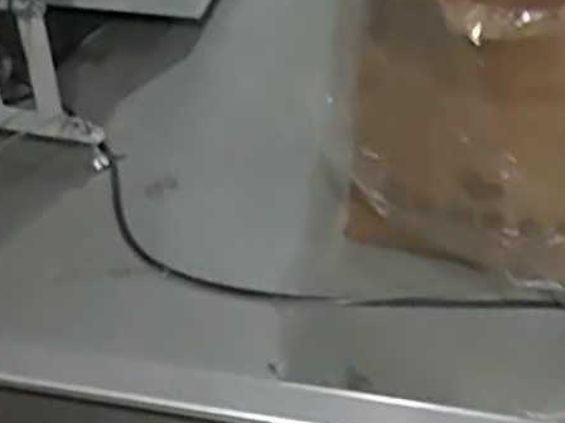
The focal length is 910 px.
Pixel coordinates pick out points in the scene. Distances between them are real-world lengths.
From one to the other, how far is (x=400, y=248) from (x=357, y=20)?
1.668 ft

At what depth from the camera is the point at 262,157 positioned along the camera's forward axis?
2316mm

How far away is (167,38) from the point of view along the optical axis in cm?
288.9

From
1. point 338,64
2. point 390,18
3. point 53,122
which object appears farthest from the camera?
point 53,122

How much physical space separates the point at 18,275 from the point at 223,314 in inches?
17.94

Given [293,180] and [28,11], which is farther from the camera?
[293,180]

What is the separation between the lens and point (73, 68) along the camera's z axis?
277.7 cm

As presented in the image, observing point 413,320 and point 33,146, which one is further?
point 33,146

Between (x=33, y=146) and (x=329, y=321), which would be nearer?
(x=329, y=321)

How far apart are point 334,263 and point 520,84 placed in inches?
25.86

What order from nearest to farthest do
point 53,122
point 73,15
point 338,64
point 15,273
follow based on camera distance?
1. point 338,64
2. point 15,273
3. point 53,122
4. point 73,15

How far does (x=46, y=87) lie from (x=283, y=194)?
0.641 m

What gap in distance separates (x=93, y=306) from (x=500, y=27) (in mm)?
1038

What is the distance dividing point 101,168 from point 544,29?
123.8 cm

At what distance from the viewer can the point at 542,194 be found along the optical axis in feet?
5.220

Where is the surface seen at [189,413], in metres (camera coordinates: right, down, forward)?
(-0.059, 0.130, 0.589)

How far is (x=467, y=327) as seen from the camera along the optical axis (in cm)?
175.2

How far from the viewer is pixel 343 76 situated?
1.774 metres

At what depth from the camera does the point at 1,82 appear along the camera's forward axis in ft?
7.229

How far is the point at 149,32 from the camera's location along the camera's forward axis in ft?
9.325

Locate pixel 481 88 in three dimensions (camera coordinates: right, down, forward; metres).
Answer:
(0.318, -0.197, 1.433)

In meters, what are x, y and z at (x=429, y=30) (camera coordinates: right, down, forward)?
(0.244, -0.301, 1.488)

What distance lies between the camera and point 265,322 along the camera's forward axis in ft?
6.132
